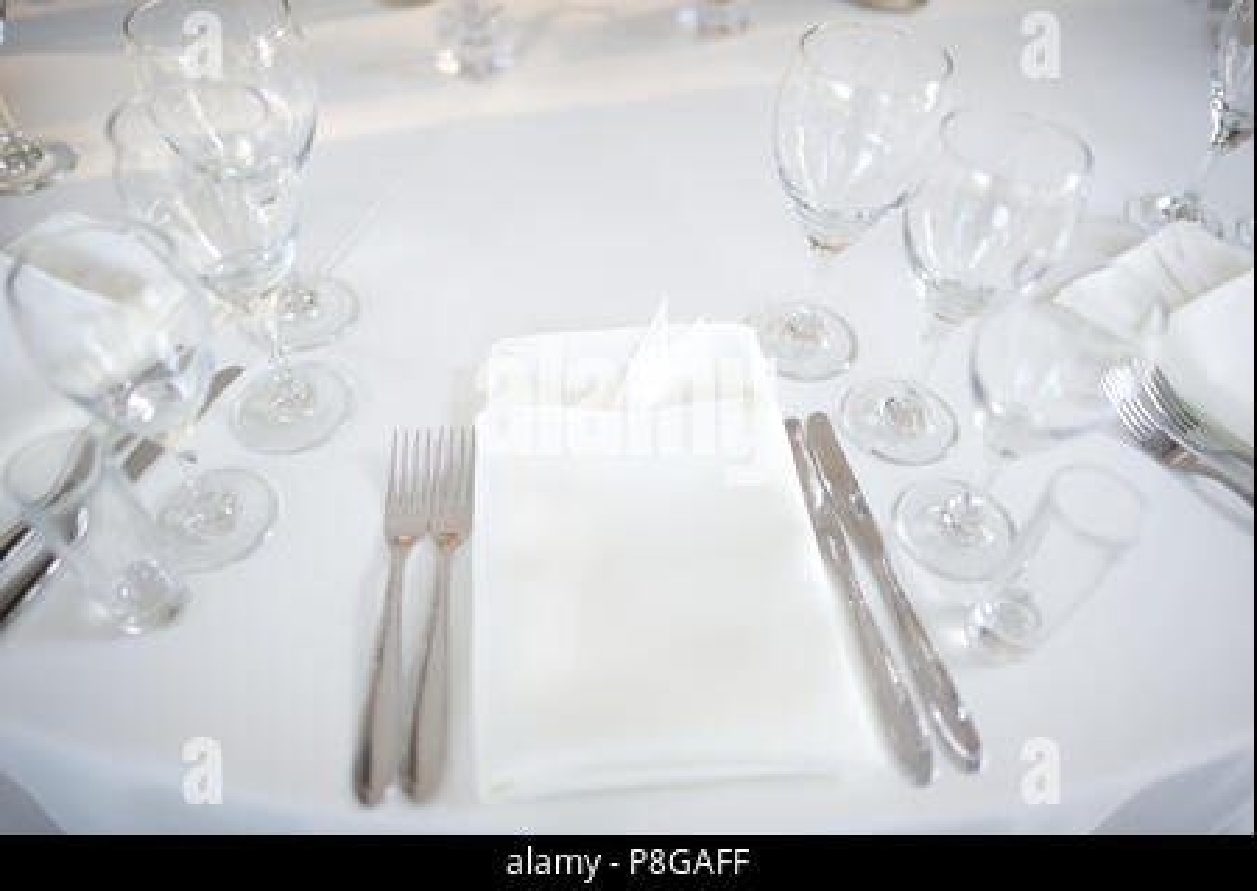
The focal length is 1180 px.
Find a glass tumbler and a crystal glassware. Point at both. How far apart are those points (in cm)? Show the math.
Glass tumbler: at (1057, 560), depth ≈ 56.7 cm
Crystal glassware: at (970, 258), depth ≈ 60.6 cm
Gap in the image plane ≈ 15.4 cm
Depth gap = 60.6 - 56.7 = 3.9 cm
Straight-line distance = √(gap in the image plane² + depth gap²) = √(15.4² + 3.9²) = 15.9 cm
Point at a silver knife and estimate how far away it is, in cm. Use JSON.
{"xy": [867, 627], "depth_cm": 54.4}
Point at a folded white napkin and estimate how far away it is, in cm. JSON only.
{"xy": [646, 571], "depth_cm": 55.3}
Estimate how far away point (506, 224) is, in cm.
75.7
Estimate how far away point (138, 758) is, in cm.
51.3
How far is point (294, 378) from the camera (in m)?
0.654
